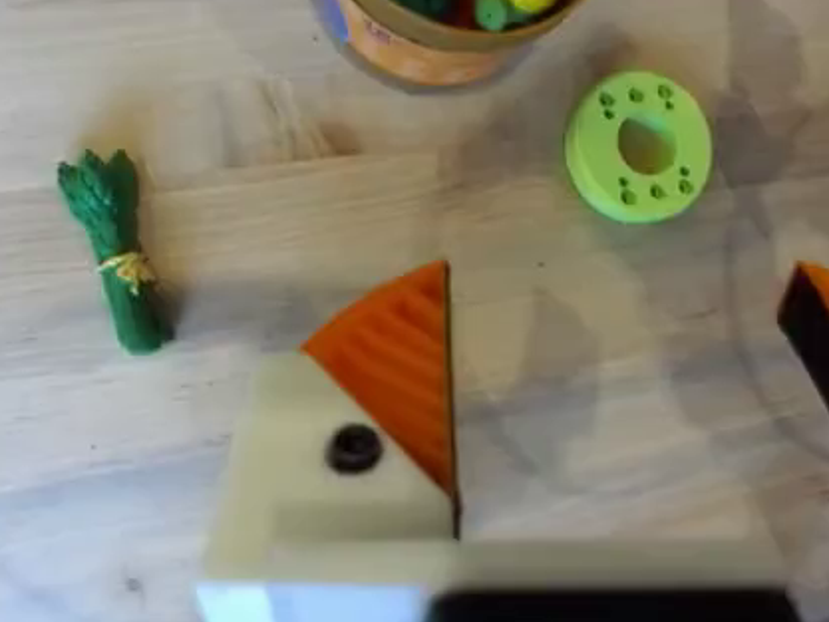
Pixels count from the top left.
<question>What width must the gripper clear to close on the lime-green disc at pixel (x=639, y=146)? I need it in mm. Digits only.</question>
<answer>91</answer>
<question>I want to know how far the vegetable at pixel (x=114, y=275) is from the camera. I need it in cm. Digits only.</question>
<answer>35.1</answer>
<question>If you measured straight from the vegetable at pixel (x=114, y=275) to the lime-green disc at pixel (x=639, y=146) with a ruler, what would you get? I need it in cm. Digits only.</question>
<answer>30.3</answer>
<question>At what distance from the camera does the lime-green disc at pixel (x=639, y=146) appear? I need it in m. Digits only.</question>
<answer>0.440</answer>
